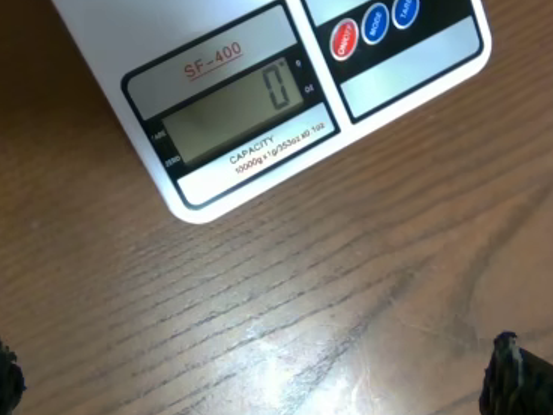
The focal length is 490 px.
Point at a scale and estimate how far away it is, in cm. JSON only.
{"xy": [269, 39], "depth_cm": 18.0}
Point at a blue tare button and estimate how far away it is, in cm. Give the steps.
Position in the image: (376, 17)
Opposite edges: (375, 5), (375, 44)
Span in pixels = 44 - 5 = 39 px
Physical span ≈ 1.5 cm
Distance = focal length · physical span / span in pixels = 490 · 1.5 / 39 = 18.8 cm
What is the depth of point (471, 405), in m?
0.234
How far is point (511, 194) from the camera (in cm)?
22.8
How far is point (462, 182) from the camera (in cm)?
22.3
